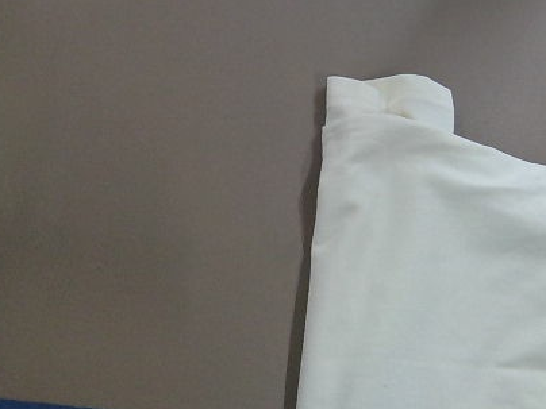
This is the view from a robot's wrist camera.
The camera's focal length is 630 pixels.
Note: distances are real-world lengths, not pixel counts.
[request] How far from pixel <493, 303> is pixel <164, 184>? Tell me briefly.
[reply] About 0.182 meters apart.
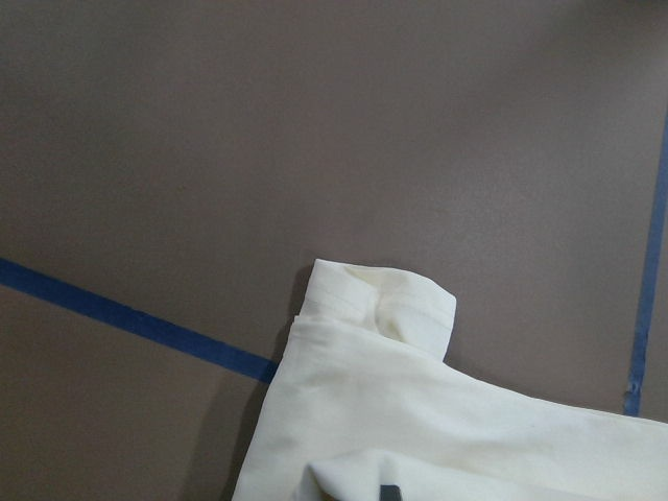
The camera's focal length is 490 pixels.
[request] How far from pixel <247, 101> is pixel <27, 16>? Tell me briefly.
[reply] About 0.109 meters apart.
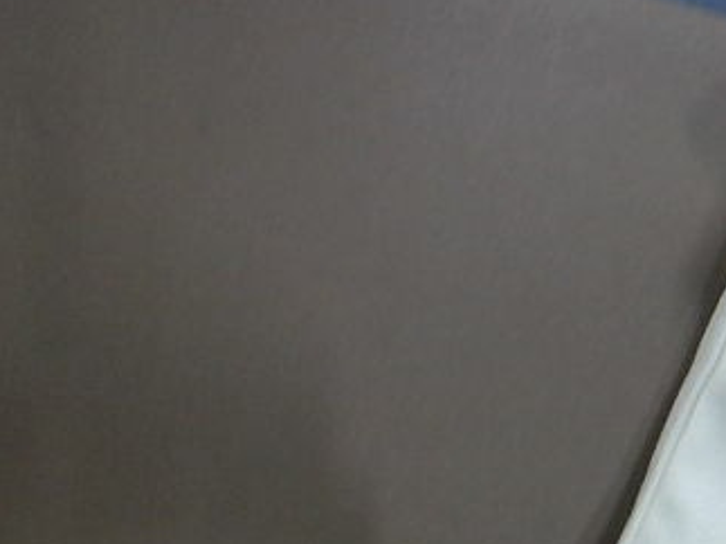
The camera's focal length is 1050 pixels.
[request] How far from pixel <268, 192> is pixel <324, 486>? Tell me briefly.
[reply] About 0.060 meters apart.
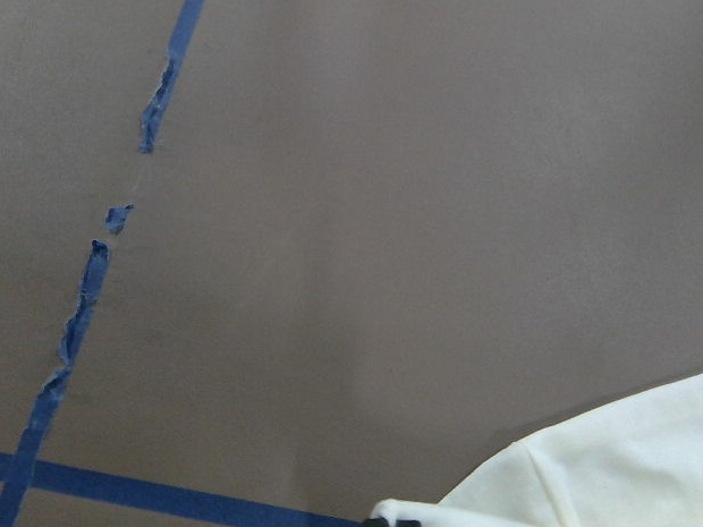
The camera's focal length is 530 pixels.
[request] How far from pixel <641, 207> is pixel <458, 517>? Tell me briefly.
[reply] About 0.169 meters apart.
